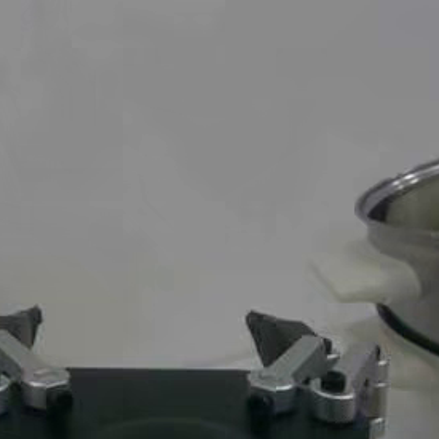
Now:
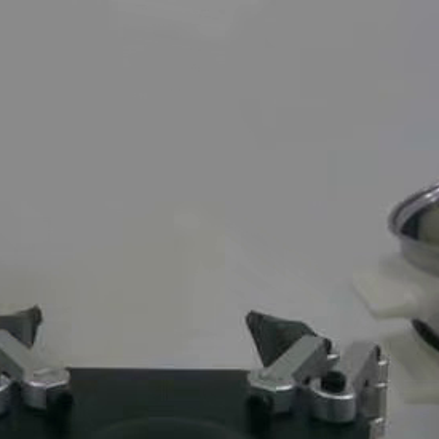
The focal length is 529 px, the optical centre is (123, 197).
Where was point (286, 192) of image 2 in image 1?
[257, 181]
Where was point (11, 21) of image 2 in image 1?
out of view
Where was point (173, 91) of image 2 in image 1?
[144, 77]
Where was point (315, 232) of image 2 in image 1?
[285, 222]
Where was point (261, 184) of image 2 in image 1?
[231, 173]
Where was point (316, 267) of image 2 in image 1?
[286, 257]
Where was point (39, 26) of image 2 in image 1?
[8, 7]
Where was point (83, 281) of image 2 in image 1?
[51, 270]
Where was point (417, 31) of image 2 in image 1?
[389, 21]
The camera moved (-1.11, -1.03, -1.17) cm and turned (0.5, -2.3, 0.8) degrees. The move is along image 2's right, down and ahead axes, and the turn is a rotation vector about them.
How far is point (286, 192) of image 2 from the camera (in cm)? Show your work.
In image 1: (257, 181)
Lens distortion: small
Corrected for the turn = (257, 181) rotated by (-0.5, 2.3, -0.8) degrees = (280, 183)
Parallax in y = 183 - 192 = -9 px, too small to triangulate
Depth ≈ 63.7 cm
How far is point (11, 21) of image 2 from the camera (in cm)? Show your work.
In image 1: out of view, so can't triangulate
Depth ≈ 66.0 cm
